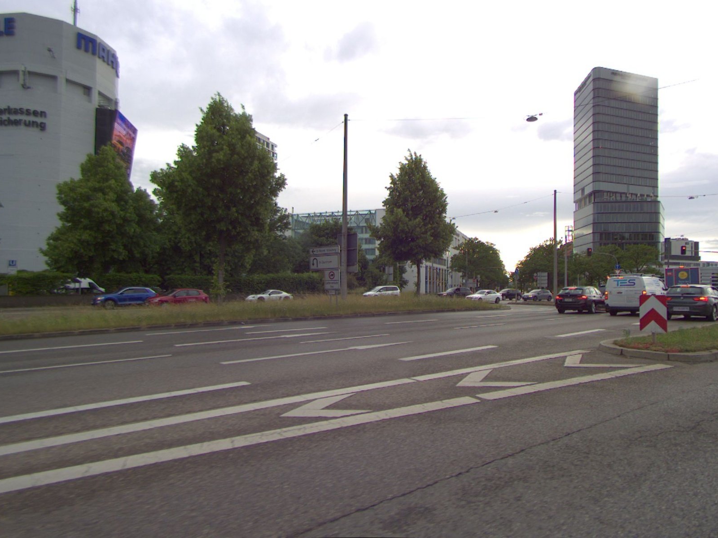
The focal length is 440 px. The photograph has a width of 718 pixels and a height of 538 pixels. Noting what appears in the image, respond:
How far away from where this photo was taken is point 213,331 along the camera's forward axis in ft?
42.7

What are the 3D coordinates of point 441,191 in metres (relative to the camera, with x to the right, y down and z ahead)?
(5.77, -5.19, 30.78)

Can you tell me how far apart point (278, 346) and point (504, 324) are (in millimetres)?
7444

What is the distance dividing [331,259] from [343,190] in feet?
20.1

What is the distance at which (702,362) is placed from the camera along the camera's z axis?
7.36m

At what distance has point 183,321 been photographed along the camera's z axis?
1672 centimetres

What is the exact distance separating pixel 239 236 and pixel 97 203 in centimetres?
2048

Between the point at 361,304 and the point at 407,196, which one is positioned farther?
the point at 407,196

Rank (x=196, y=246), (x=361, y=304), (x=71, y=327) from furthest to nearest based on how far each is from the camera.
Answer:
(x=196, y=246) → (x=361, y=304) → (x=71, y=327)

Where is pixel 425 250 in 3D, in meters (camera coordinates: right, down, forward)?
(4.37, -1.18, 28.81)

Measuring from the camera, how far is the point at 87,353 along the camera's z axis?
922 cm

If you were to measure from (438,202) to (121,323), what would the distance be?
20425mm

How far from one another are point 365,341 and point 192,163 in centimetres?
1297

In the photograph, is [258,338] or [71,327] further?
[71,327]

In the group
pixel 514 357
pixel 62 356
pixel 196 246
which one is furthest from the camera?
pixel 196 246

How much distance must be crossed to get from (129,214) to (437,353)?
35.8 metres

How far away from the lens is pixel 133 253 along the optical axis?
38571 mm

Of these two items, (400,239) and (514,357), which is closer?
(514,357)

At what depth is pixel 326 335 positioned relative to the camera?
11429mm

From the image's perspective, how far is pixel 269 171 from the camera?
2132 cm

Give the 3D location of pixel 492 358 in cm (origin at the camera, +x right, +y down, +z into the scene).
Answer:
(232, 150, 761)

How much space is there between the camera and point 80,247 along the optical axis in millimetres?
35180

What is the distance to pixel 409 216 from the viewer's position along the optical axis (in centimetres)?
2785
